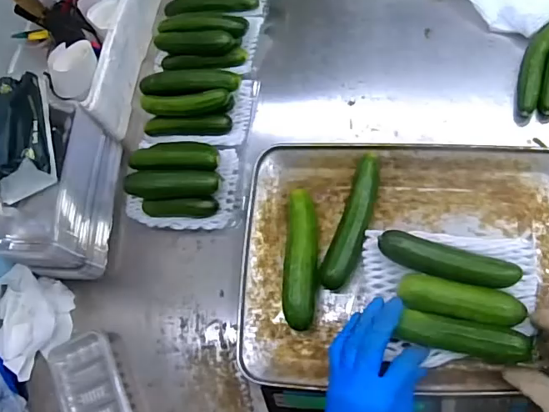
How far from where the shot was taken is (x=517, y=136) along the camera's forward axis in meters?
0.593

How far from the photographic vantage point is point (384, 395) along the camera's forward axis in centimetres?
38.9

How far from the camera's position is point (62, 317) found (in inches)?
26.51

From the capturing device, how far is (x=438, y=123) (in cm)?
62.4

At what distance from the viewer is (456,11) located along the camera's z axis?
665mm

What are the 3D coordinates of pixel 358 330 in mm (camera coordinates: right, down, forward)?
(68, 105, 420)

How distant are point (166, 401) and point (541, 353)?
0.455 metres

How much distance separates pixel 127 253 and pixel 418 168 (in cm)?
43.3

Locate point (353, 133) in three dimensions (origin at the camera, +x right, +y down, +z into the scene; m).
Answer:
(0.101, -0.092, 0.649)

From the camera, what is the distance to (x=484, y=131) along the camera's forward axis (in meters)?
0.608

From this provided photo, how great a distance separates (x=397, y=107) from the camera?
640 millimetres

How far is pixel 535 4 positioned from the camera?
24.31 inches

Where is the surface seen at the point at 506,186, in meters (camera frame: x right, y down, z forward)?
(0.227, -0.020, 0.467)

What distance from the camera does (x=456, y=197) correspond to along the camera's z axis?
474 millimetres
